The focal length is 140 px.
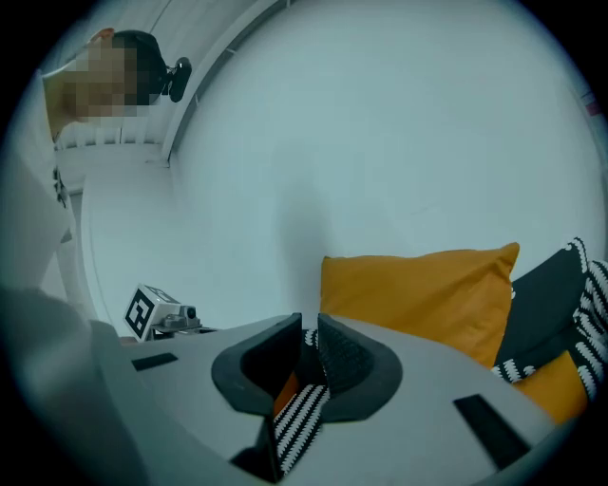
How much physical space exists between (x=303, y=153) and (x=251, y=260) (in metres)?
0.616

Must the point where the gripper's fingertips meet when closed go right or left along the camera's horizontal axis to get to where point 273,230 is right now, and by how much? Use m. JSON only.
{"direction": "left", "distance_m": 0.146}

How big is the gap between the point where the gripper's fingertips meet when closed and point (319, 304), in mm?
584

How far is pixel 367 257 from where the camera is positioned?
362mm

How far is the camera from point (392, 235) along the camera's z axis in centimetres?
42.7

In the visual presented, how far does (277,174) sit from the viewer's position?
597mm

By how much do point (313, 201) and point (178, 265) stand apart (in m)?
1.368

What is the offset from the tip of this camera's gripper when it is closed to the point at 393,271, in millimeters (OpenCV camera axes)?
(184, 2, 152)

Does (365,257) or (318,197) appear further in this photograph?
(318,197)

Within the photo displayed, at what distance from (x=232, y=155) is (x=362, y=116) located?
2.347 feet

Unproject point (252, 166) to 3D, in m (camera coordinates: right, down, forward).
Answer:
(-0.271, -0.394, 0.658)

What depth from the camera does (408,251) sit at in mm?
408

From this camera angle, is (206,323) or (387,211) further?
(206,323)

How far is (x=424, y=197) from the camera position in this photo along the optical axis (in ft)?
1.162

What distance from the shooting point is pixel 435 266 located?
192 mm

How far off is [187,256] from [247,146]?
1121 mm

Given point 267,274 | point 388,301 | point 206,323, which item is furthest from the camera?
point 206,323

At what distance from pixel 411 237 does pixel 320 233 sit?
1.061 feet

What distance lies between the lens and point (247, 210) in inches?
28.62

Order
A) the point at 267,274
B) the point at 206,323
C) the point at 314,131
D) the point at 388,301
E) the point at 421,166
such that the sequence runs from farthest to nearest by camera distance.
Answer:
1. the point at 206,323
2. the point at 267,274
3. the point at 314,131
4. the point at 421,166
5. the point at 388,301

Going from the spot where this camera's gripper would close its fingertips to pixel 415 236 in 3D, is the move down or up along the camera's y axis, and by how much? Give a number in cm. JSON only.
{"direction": "up", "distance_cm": 7.4}

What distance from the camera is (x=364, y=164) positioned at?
1.392ft

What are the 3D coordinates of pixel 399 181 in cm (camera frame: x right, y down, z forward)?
(29.6, -19.4, 38.2)

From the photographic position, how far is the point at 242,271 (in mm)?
858

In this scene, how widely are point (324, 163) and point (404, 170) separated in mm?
276

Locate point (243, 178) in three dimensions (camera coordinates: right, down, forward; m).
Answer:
(-0.332, -0.349, 0.702)

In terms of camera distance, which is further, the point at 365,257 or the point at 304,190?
the point at 304,190
